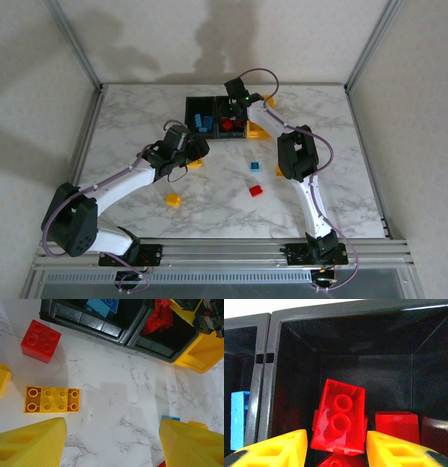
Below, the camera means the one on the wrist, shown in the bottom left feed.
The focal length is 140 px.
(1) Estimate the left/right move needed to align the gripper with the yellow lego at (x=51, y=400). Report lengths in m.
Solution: 0.075 m to the left
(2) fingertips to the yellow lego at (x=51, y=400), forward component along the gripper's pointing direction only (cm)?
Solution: 6.4 cm
